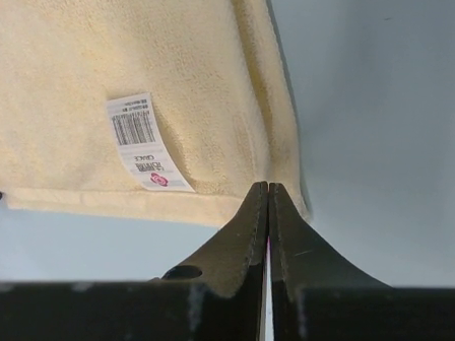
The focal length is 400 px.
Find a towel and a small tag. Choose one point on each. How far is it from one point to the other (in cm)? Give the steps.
Towel: at (55, 31), depth: about 16.3 cm
Small tag: at (145, 157), depth: about 17.4 cm
Difference across the image: about 6.2 cm
Depth difference = 17.4 - 16.3 = 1.1 cm
Total distance = sqrt(difference across the image^2 + depth difference^2) = sqrt(6.2^2 + 1.1^2) = 6.3 cm
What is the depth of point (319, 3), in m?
0.116
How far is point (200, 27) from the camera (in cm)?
13.2
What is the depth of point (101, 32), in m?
0.150
